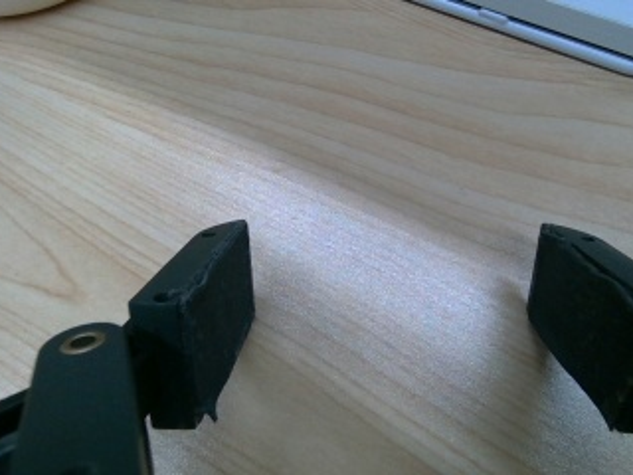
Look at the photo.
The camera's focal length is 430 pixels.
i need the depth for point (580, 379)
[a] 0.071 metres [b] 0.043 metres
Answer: a
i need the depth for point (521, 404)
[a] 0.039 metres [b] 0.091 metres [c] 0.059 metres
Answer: b
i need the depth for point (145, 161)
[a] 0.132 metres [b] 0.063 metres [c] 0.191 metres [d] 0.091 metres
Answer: a
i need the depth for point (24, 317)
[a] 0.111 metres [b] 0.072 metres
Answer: a
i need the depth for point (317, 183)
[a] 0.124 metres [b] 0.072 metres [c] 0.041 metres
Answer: a
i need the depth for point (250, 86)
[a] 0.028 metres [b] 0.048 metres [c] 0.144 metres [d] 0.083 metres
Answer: c
